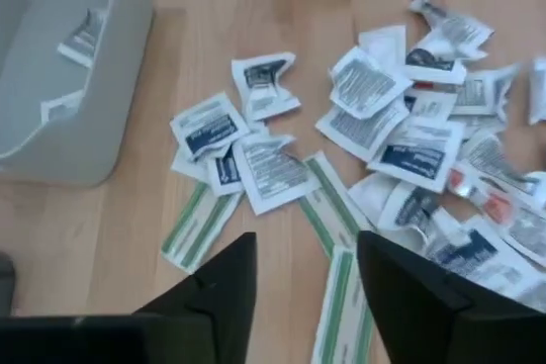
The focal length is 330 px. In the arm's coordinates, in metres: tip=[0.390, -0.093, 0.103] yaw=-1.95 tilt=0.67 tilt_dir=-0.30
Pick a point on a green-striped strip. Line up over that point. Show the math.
Green-striped strip: at (341, 293)
Where the gripper would land: (302, 267)
Offset right in the picture ≈ 0.024 m
Offset up in the picture ≈ -0.016 m
Picture right, in the arm's axes = (cos(yaw), sin(yaw)) = (cos(-1.95), sin(-1.95)) = (-0.370, -0.929)
Picture up, in the arm's axes = (-sin(yaw), cos(yaw)) = (0.929, -0.370)
Move = offset right × picture right + offset up × picture up = 0.024 × (-0.370, -0.929) + (-0.016) × (0.929, -0.370) = (-0.024, -0.016) m
Goal = tip + move = (0.390, -0.093) + (-0.024, -0.016) = (0.366, -0.109) m
Length of the move = √((-0.024)² + (-0.016)²) = 0.029 m
Lined up before the move (within 0.02 m)? 0.029 ≥ 0.02, so no
